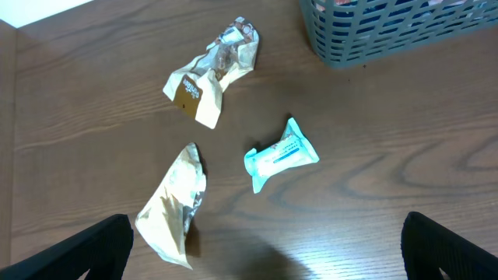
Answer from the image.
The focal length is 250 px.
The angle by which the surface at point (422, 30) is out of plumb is 8°.
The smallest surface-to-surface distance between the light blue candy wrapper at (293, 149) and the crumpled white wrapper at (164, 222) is 8.3 cm.
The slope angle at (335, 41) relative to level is 81°.
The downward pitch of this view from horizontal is 74°.
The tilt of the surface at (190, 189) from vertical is 44°.
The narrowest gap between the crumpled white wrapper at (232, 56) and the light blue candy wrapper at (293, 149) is 9.6 cm.
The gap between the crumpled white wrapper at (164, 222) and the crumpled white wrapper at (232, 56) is 4.1 cm.
